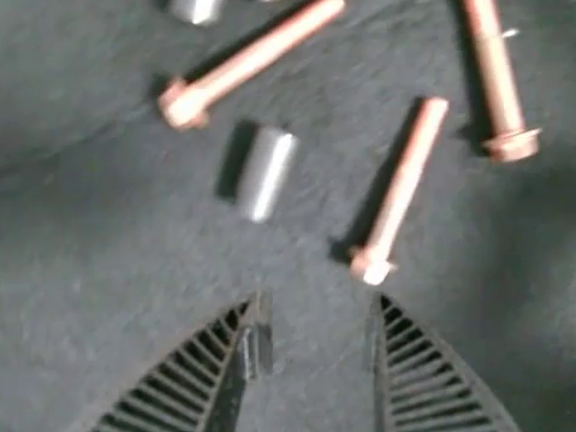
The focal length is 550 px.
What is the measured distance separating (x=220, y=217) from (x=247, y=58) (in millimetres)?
62

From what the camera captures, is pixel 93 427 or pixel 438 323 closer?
pixel 93 427

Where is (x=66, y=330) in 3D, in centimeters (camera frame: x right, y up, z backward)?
(-9.4, -4.9, -23.5)

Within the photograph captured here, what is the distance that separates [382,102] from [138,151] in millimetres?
95

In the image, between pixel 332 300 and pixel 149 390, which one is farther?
pixel 332 300

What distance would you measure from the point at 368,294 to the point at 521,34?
0.370ft

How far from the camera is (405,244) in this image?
0.717ft

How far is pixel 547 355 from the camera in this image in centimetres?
22.7

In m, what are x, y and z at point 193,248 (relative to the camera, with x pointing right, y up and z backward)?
(-0.039, -0.013, -0.223)

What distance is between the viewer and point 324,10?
0.639 ft

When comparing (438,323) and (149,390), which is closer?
(149,390)

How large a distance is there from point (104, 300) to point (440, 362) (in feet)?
0.547

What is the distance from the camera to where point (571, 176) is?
20.9 centimetres

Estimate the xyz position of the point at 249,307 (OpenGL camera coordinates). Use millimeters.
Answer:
(-9, -20, -121)

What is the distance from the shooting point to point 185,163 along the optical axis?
21.5 centimetres

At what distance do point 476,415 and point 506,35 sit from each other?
0.507 feet

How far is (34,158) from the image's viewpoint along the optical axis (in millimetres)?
218

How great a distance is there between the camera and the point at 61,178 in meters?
0.219

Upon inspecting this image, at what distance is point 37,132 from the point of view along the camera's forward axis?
215 mm

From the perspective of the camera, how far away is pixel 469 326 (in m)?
0.226

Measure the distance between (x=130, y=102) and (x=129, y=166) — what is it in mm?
24
